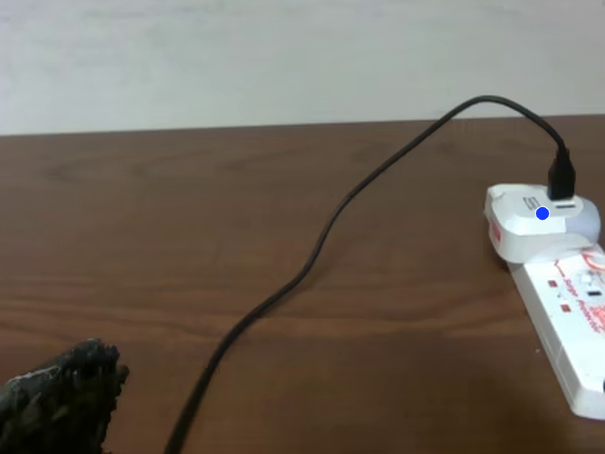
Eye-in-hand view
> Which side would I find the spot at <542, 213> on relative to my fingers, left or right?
right
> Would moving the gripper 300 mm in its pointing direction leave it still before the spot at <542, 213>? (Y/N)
N.
